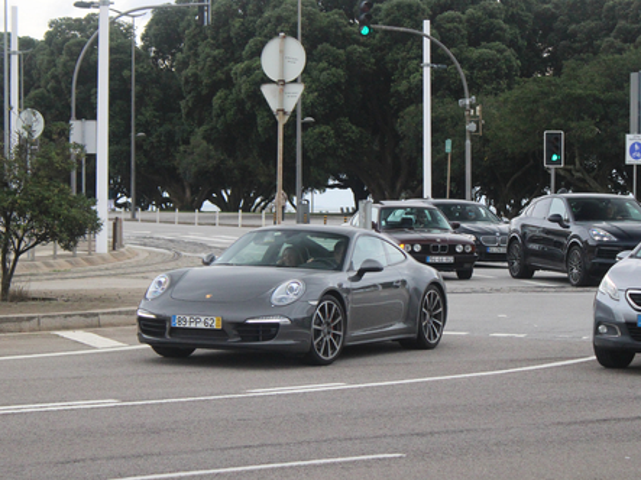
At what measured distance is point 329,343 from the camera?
472 inches

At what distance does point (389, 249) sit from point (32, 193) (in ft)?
17.8

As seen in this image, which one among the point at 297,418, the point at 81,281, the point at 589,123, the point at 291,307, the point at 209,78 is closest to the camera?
the point at 297,418

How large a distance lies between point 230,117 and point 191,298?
54854 millimetres

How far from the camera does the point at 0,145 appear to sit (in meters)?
16.9

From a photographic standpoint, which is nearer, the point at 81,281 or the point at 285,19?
the point at 81,281

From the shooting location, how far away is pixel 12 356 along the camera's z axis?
12.5 m

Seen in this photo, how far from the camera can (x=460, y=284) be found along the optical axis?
24657 millimetres

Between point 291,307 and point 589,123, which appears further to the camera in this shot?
point 589,123

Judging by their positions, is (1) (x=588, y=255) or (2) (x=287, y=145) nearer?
(1) (x=588, y=255)

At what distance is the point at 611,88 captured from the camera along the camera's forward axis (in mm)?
59575

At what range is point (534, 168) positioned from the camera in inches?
2675

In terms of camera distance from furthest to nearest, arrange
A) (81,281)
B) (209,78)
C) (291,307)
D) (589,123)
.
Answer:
(209,78) > (589,123) > (81,281) > (291,307)

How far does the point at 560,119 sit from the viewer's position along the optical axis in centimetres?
5793

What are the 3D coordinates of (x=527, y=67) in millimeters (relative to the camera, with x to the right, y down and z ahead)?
(12497, -10445, 74852)

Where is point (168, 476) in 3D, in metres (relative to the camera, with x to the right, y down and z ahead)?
(-0.84, 1.31, 6.75)

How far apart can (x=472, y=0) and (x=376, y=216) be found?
148ft

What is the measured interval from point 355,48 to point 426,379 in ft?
176

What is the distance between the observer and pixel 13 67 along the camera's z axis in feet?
123

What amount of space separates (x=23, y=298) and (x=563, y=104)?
44.2 meters

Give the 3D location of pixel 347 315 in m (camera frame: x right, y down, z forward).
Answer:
(0.27, 0.76, 12.26)

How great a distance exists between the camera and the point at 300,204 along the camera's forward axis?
89.6 feet

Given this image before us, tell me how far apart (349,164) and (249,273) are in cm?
5673
